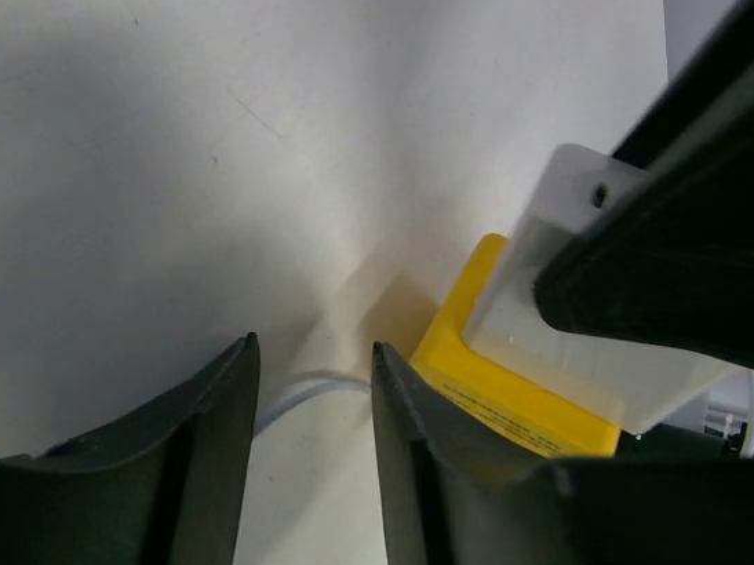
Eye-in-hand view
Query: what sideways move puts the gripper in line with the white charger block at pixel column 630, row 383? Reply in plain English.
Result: 7.8 centimetres to the right, approximately.
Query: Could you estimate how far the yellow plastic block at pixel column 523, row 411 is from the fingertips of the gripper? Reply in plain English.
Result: Close to 5.9 centimetres.
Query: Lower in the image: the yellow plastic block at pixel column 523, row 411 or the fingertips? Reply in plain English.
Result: In the image, the yellow plastic block at pixel column 523, row 411 appears lower than the fingertips.
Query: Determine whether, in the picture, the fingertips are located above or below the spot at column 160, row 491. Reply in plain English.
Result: In the picture, the fingertips are above the spot at column 160, row 491.
